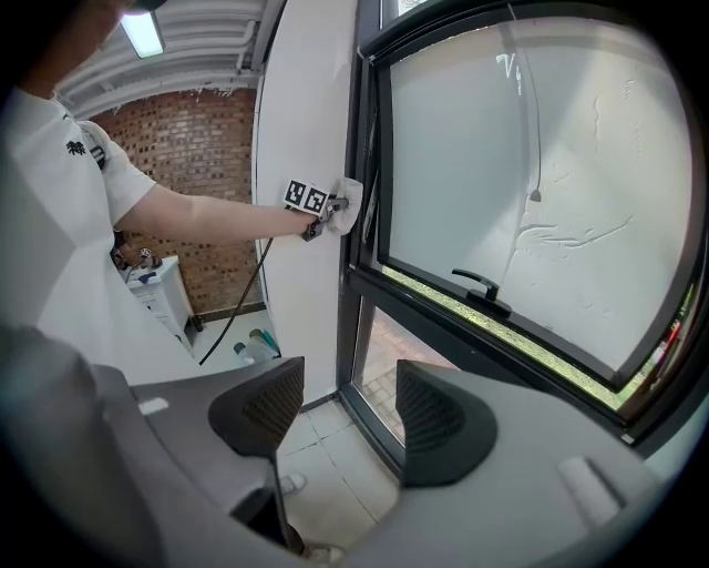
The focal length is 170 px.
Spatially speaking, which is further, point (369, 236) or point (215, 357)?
point (215, 357)

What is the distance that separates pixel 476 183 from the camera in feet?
0.940

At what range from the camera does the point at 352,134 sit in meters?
0.400

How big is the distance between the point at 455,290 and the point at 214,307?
194.8 centimetres

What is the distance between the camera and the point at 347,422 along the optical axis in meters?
0.800

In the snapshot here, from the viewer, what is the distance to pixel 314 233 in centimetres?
45.7

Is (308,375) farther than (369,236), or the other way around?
(308,375)

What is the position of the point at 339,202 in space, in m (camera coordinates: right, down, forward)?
(-0.034, -0.223, 0.458)

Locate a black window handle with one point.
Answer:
[490,290]

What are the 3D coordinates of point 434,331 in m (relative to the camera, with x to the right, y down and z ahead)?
(0.181, 0.112, 0.331)

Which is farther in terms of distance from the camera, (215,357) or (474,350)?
(215,357)

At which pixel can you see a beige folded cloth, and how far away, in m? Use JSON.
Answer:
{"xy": [352, 194], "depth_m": 0.459}

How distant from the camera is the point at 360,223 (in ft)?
1.621

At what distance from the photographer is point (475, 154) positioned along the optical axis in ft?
0.863

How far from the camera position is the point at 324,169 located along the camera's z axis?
0.445 meters

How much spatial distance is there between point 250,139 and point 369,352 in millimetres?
2150

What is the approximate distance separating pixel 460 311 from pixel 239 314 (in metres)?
1.907

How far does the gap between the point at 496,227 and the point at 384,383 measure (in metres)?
1.235

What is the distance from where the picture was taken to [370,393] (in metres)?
1.055
